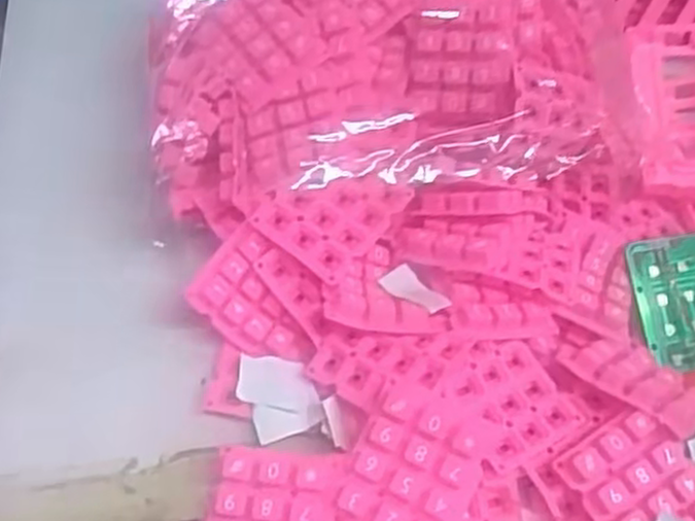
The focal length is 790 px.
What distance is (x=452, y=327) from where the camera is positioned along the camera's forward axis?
346 millimetres

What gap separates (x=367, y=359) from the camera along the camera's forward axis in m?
0.345

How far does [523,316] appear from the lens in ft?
1.172

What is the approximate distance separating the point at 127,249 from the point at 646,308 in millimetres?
258

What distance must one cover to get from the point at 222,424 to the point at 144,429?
0.111ft

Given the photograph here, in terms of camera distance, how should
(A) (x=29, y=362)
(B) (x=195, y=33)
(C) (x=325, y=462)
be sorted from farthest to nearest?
(B) (x=195, y=33) → (A) (x=29, y=362) → (C) (x=325, y=462)

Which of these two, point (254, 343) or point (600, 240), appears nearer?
point (254, 343)

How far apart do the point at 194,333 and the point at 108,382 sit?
0.044 m

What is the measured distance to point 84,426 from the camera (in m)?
0.342

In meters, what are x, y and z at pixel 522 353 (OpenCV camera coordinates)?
(0.078, 0.042, 0.358)

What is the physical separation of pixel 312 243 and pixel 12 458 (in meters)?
0.154

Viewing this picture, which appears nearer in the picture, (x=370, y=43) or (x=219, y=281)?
(x=219, y=281)

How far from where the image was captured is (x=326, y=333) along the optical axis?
356mm

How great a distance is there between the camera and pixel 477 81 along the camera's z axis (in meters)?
0.392

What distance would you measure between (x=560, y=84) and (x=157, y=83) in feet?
0.650

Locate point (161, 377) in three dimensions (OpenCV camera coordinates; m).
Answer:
(-0.084, 0.053, 0.360)

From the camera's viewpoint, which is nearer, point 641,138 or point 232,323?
point 232,323

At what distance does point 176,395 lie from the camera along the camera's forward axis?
0.353 metres

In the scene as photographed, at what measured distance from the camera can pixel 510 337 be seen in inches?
13.97

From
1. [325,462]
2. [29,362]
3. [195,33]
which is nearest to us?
[325,462]

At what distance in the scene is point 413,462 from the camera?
316mm

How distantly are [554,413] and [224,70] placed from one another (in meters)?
0.216

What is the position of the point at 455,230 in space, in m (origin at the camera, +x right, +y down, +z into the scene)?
(0.050, -0.014, 0.366)
